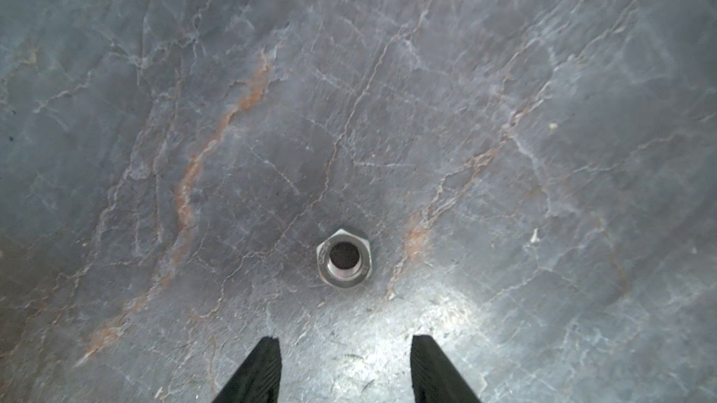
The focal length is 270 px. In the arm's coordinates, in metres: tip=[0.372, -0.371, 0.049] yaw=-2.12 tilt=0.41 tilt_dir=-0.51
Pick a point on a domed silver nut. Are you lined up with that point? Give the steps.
Domed silver nut: pixel (343, 252)
Going straight down, the gripper lands at: (341, 307)
Gap right in the image ≈ 0.002 m
Gap up in the image ≈ 0.026 m
Image right, in the arm's axes = (cos(yaw), sin(yaw)) = (cos(-2.12), sin(-2.12)) = (-0.522, -0.853)
Image up, in the arm's axes = (-sin(yaw), cos(yaw)) = (0.853, -0.522)
Move = gap right × image right + gap up × image up = 0.002 × (-0.522, -0.853) + 0.026 × (0.853, -0.522) = (0.021, -0.015) m
Goal = tip + move = (0.372, -0.371) + (0.021, -0.015) = (0.393, -0.386) m
Distance to move = √(0.021² + (-0.015)²) = 0.026 m
Lined up (within 0.02 m)? 0.026 ≥ 0.02, so no
